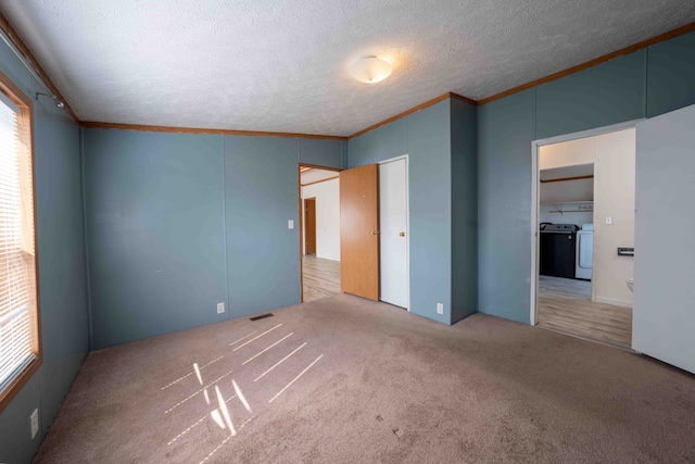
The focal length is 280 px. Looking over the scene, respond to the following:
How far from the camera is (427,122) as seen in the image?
322 centimetres

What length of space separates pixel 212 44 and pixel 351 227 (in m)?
2.92

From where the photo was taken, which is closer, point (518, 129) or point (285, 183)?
point (518, 129)

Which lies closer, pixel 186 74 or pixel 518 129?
pixel 186 74

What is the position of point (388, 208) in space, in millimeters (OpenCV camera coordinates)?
(563, -331, 3879)

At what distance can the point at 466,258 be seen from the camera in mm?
3262

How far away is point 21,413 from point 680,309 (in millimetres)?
4108

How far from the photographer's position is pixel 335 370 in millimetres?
2275

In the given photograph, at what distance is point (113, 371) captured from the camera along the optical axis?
93.2 inches

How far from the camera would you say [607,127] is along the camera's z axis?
8.04 feet

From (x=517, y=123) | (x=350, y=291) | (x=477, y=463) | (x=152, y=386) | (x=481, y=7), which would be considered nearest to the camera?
(x=477, y=463)

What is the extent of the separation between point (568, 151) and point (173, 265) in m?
5.69

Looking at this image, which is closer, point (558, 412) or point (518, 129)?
point (558, 412)

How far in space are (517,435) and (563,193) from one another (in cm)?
601

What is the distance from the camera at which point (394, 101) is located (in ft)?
10.0

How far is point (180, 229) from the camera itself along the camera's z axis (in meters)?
3.25

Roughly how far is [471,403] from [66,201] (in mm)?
3428

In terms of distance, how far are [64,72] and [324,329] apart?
3.06 meters

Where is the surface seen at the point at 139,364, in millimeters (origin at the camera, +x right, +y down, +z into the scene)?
(-1831, 1167, 2469)

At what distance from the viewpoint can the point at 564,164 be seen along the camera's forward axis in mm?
4324

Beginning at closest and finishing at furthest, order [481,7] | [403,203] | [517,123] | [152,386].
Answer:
1. [481,7]
2. [152,386]
3. [517,123]
4. [403,203]

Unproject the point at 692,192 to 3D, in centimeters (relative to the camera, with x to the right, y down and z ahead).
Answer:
(243, -28, 197)

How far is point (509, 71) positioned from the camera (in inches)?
99.3
